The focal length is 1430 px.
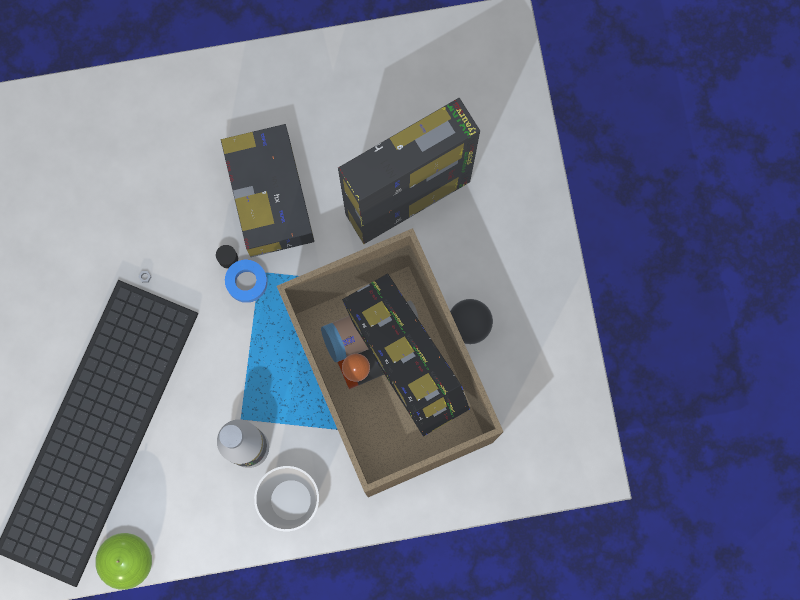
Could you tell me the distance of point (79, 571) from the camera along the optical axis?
2.061 metres

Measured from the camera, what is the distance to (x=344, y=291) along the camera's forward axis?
2.123 m

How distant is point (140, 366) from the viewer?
210.7 centimetres

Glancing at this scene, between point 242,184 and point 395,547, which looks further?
point 395,547

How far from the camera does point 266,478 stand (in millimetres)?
2021

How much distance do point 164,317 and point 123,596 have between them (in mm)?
836

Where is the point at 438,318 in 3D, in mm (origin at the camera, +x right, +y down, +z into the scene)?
(55, 26, 2031)

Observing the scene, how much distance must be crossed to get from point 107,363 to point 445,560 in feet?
3.002

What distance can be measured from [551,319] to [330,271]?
38.3 centimetres

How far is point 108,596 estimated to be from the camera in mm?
2734

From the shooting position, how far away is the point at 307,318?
213.3 centimetres

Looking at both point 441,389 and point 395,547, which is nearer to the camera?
point 441,389

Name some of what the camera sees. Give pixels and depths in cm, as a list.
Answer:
- box [267,190]: 210.2 cm
- ball [355,367]: 201.4 cm

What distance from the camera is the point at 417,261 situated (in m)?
1.981

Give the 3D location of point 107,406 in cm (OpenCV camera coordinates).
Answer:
(-43.0, 15.6, 210.1)

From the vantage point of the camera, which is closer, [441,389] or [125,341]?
[441,389]

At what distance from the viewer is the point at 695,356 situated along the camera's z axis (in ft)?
9.223

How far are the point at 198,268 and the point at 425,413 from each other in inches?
18.78
